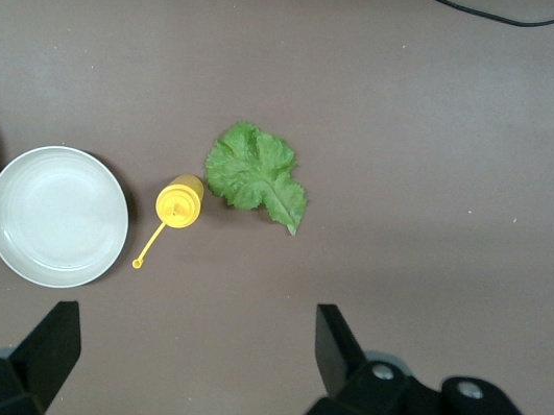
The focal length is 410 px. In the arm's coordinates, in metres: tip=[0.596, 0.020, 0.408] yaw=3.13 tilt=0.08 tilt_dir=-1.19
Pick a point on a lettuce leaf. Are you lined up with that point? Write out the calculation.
Lettuce leaf: pixel (249, 165)
Going straight down, the gripper lands at: (226, 197)
Error right in the picture ≈ 0.032 m
Error up in the picture ≈ 0.045 m
Picture right, in the arm's axes = (cos(yaw), sin(yaw)) = (cos(3.13), sin(3.13)) = (-1.000, 0.012)
Picture up, in the arm's axes = (-sin(yaw), cos(yaw)) = (-0.012, -1.000)
Move = error right × picture right + error up × picture up = 0.032 × (-1.000, 0.012) + 0.045 × (-0.012, -1.000) = (-0.033, -0.045) m
Target = tip + move = (0.596, 0.020) + (-0.033, -0.045) = (0.563, -0.025) m
Distance to move = √((-0.033)² + (-0.045)²) = 0.056 m
Lined up (within 0.02 m)? 0.056 ≥ 0.02, so no
